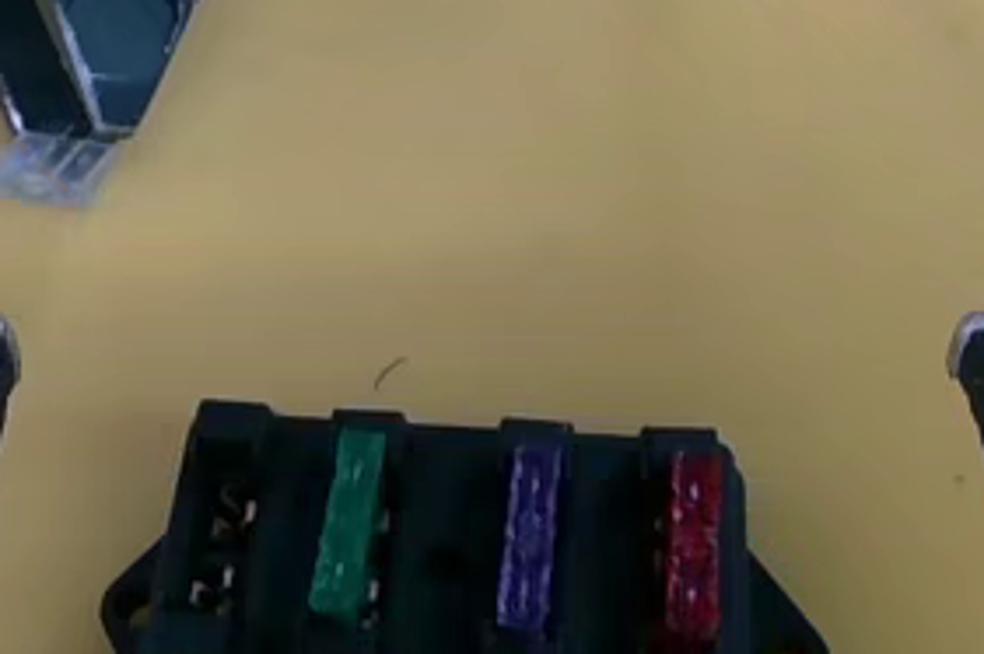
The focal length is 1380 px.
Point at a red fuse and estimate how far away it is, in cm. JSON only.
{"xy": [695, 473], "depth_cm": 13.9}
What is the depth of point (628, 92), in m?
0.210
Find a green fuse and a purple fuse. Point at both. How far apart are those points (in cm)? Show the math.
Green fuse: pixel (351, 508), depth ≈ 13.9 cm
Purple fuse: pixel (534, 508), depth ≈ 13.7 cm
Offset in the image plane ≈ 1.8 cm
Depth offset = 13.9 - 13.7 = 0.2 cm
Total distance = √(offset in the image plane² + depth offset²) = √(1.8² + 0.2²) = 1.8 cm
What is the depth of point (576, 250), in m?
0.195
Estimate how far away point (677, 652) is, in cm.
13.0
